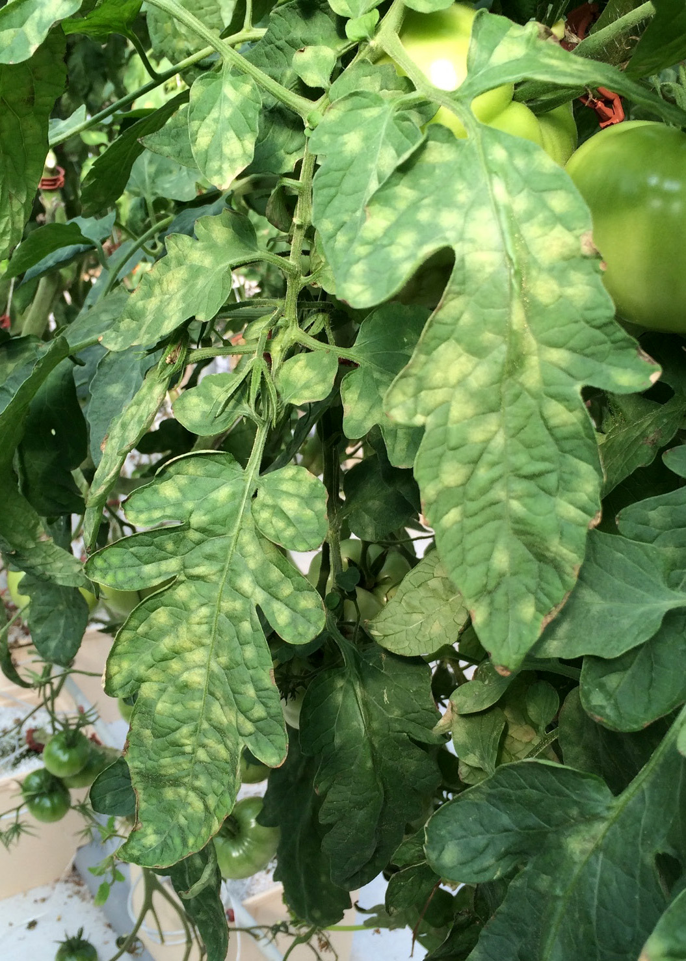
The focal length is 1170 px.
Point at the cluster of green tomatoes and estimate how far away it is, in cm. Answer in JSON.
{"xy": [64, 773], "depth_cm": 85.3}
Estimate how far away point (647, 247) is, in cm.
38.9
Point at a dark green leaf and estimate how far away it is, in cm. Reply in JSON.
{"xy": [369, 755], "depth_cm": 47.8}
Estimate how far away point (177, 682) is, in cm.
40.8
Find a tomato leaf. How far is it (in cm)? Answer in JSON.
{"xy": [503, 361], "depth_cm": 35.0}
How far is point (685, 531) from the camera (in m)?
0.387
